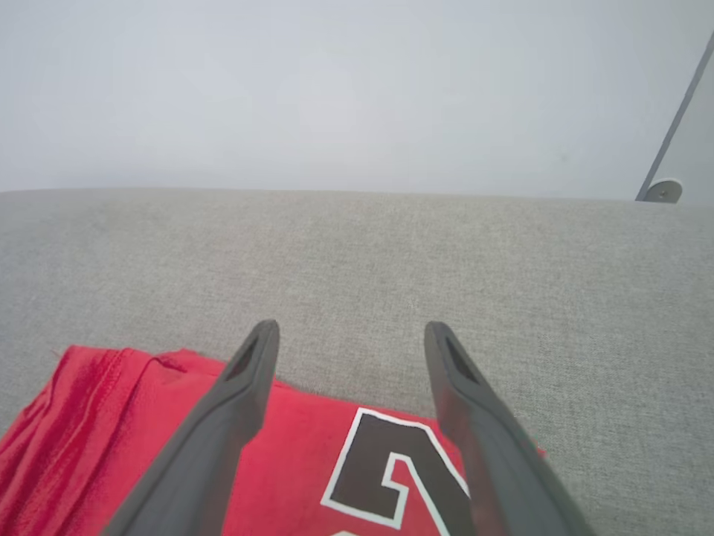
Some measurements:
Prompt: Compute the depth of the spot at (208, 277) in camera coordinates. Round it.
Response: 11 inches

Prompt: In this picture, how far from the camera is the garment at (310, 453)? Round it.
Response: 6 inches

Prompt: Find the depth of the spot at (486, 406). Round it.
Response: 3 inches

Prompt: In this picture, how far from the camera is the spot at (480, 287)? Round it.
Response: 10 inches

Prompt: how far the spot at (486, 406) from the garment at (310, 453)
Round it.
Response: 4 inches

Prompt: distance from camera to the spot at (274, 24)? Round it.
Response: 17 inches

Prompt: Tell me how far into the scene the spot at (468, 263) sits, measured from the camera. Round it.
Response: 11 inches

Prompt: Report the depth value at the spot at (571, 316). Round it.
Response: 9 inches

